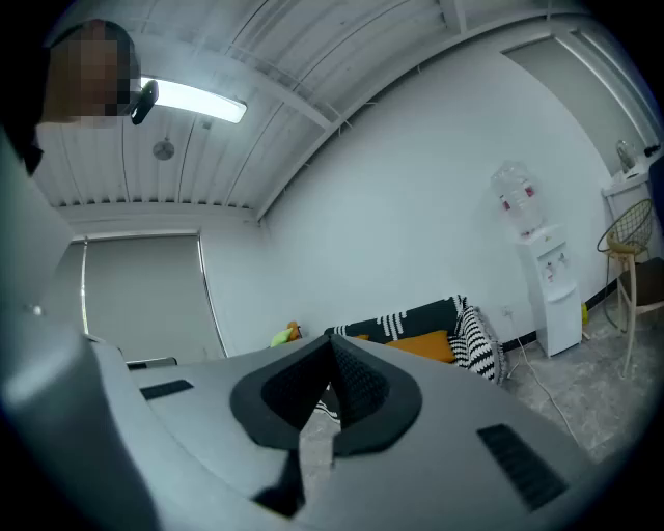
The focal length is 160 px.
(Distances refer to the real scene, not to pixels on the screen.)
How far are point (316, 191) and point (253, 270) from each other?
4.769 feet

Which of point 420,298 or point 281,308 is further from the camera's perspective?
point 281,308

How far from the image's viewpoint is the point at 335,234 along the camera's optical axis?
1.715 m

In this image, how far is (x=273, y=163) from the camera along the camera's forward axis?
178.2 cm

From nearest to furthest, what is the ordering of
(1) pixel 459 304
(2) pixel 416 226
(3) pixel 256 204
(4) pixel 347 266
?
(1) pixel 459 304, (2) pixel 416 226, (4) pixel 347 266, (3) pixel 256 204

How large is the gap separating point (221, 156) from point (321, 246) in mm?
1586

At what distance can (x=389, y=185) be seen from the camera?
4.266 feet

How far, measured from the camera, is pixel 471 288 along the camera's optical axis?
0.968 meters

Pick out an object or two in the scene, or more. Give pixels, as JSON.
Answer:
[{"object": "sofa", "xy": [473, 334]}]

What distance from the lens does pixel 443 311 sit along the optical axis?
104.7 cm

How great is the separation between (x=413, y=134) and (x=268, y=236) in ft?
7.944

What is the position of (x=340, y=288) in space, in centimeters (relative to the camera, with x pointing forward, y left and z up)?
(172.8, -9.3, -28.8)

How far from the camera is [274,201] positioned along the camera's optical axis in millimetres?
2393

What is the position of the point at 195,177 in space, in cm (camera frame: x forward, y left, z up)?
(140.2, 165.9, 103.4)

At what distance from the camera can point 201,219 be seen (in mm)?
1842

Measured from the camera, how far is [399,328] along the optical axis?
1.260 m

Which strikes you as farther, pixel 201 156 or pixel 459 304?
pixel 201 156

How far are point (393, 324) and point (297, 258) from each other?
1457 millimetres
